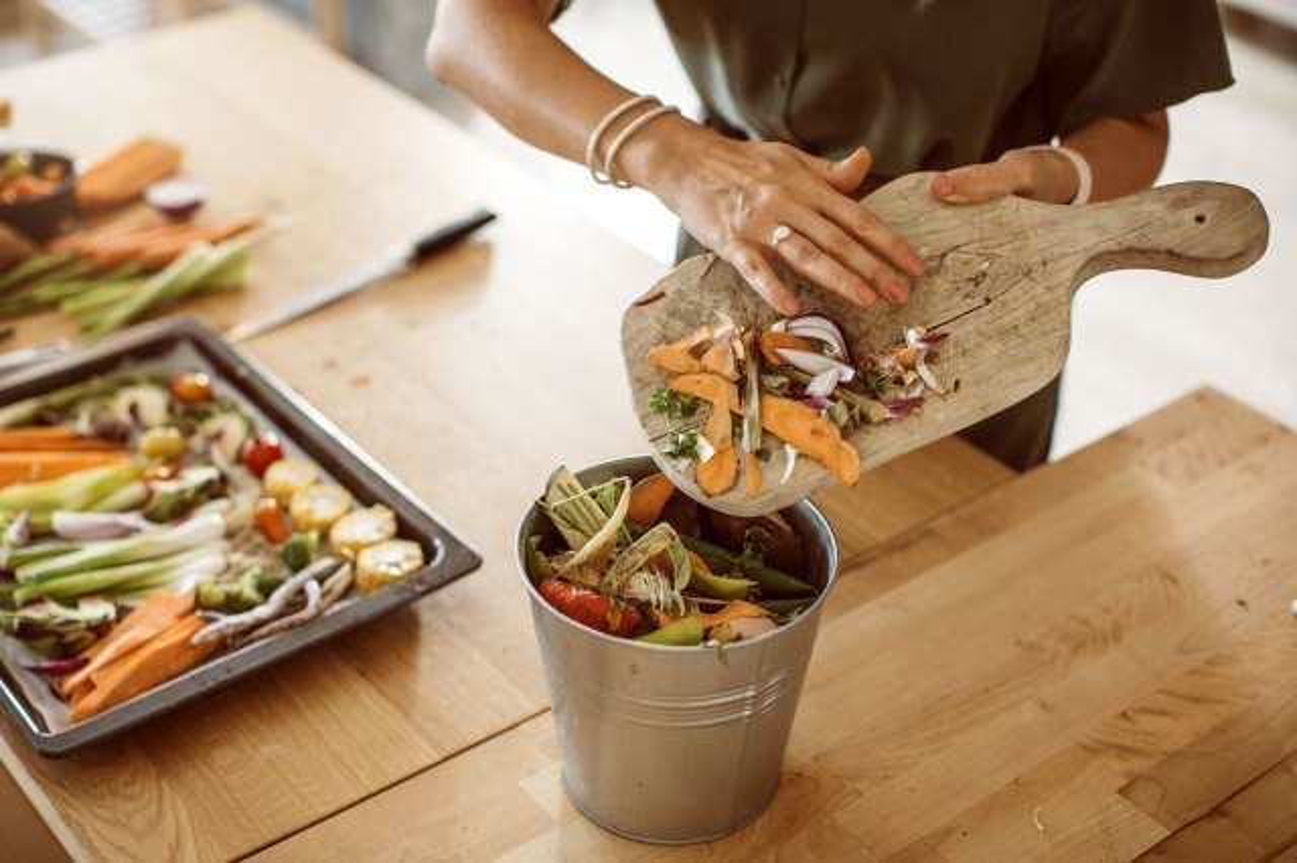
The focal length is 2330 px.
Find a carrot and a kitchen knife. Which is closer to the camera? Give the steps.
Carrot: pixel (144, 667), depth: about 156.9 cm
Kitchen knife: pixel (361, 276), depth: about 206.2 cm
Depths: 156.9 < 206.2
Closer to the camera: carrot
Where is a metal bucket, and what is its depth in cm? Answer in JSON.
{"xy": [675, 703], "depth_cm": 138.0}
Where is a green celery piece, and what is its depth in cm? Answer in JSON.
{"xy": [122, 576], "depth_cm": 167.0}
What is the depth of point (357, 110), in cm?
239.1
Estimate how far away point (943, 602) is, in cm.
166.9
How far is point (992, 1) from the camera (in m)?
1.71
